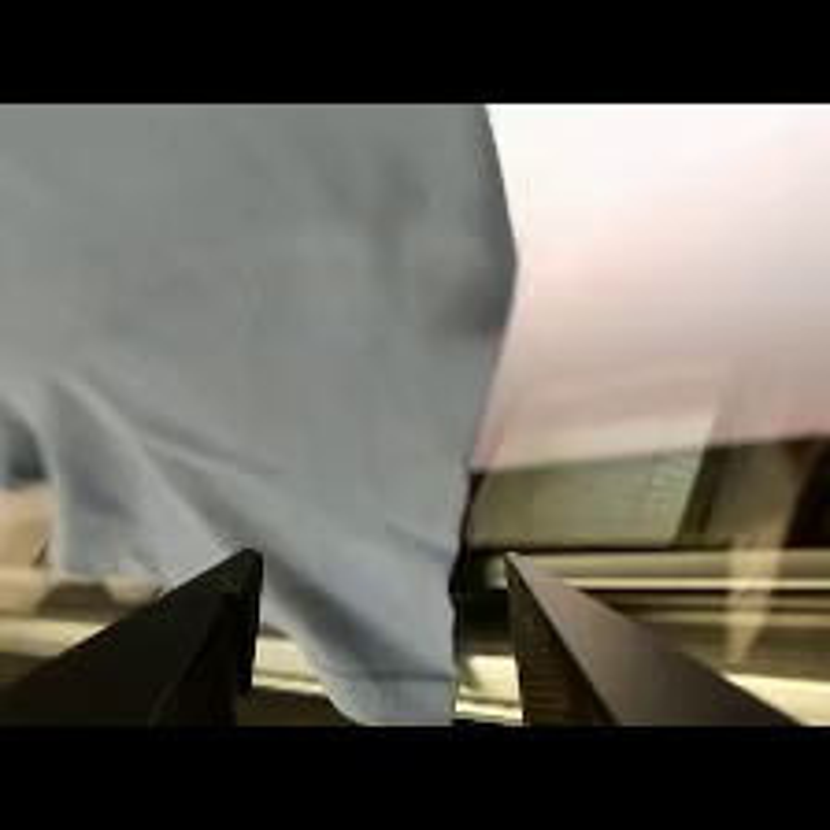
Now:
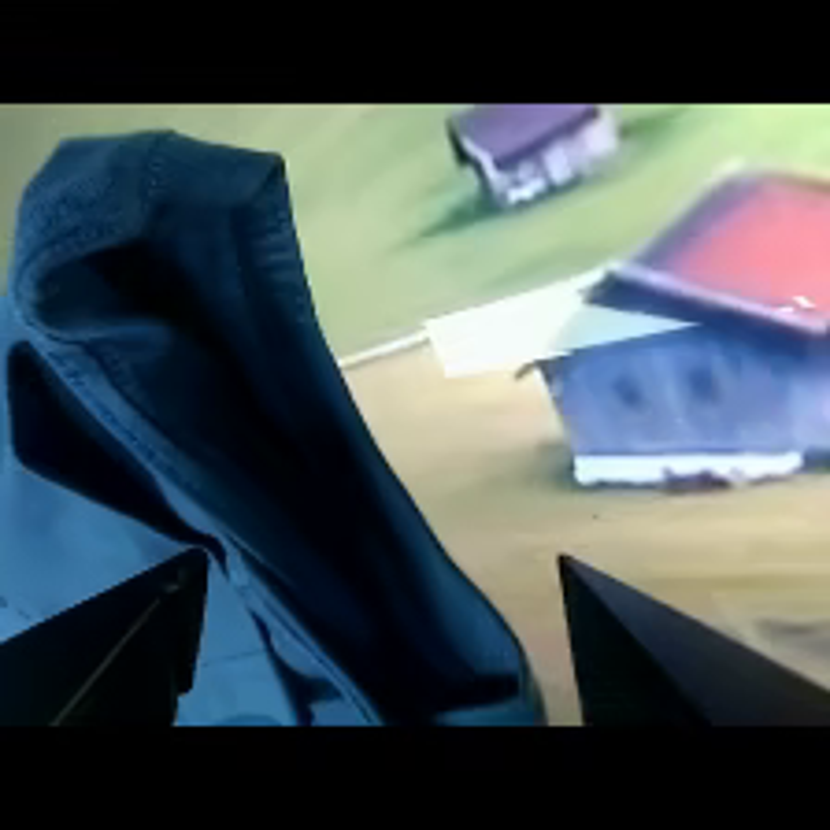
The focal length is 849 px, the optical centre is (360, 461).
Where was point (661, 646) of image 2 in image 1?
on the gripper
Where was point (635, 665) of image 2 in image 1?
on the gripper
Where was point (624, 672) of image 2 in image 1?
on the gripper
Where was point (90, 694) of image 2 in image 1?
on the gripper
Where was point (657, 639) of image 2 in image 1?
on the gripper
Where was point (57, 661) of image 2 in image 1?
on the gripper
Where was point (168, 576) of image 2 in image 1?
on the gripper
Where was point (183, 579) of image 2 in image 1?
on the gripper
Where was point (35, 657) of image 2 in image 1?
on the gripper
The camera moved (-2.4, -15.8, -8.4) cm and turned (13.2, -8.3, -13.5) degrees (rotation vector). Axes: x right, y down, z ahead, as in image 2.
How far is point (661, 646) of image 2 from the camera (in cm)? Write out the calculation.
Same point in image 1: it moves with the camera, so can't triangulate
Depth ≈ 12.2 cm
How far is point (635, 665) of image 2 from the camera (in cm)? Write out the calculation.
Same point in image 1: it moves with the camera, so can't triangulate
Depth ≈ 12.8 cm
